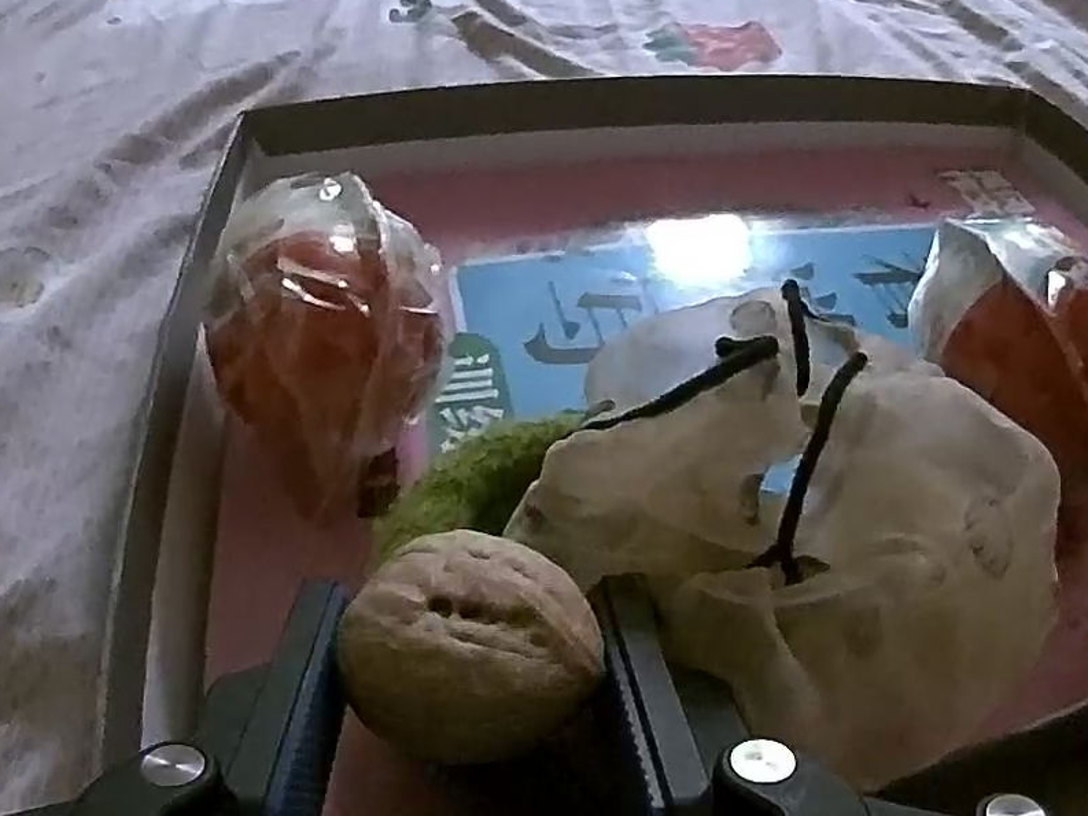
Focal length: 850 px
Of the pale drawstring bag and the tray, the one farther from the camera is the tray.
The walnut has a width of three centimetres.
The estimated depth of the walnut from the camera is ten centimetres.
